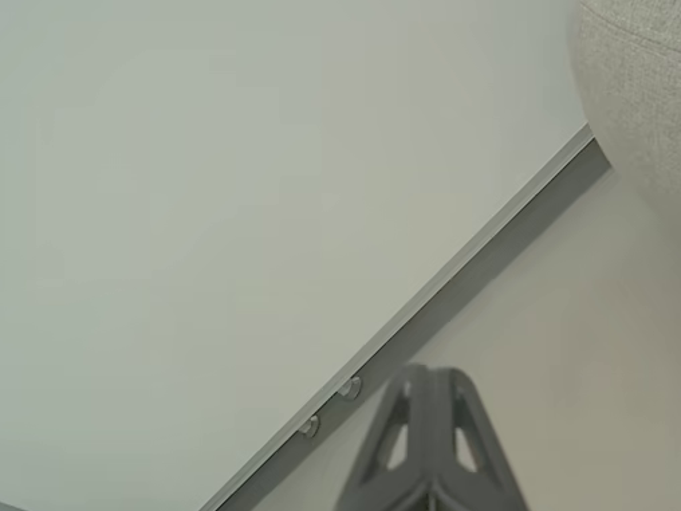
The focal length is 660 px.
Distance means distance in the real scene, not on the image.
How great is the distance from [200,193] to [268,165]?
7.7 cm

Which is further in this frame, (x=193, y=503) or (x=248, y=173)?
(x=193, y=503)

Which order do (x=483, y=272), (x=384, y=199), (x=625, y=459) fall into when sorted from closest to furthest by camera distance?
(x=625, y=459) → (x=384, y=199) → (x=483, y=272)

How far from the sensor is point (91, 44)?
0.630 meters

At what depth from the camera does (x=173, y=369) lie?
813mm

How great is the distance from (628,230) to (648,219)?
0.023 metres

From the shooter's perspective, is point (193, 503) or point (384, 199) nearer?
point (384, 199)

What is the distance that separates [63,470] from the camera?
2.861 feet

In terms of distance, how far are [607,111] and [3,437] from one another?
0.794 metres

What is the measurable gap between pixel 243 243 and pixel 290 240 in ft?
0.167

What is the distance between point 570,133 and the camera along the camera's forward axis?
28.48 inches

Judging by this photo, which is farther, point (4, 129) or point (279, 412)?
point (279, 412)

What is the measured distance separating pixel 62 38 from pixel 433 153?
364mm

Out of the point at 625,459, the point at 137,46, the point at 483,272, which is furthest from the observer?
the point at 483,272

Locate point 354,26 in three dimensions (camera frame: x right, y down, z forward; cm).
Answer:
(1.5, -21.4, 64.8)

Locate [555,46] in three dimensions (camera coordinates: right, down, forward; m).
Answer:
(0.219, -0.212, 0.677)

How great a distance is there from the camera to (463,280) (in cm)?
87.5

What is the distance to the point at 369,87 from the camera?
2.220 feet

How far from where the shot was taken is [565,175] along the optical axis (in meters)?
0.829

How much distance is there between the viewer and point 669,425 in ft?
1.722

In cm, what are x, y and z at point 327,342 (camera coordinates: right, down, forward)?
(-1.5, 11.0, 82.3)

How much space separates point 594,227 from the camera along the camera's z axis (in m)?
0.730

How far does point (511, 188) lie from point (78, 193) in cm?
45.7
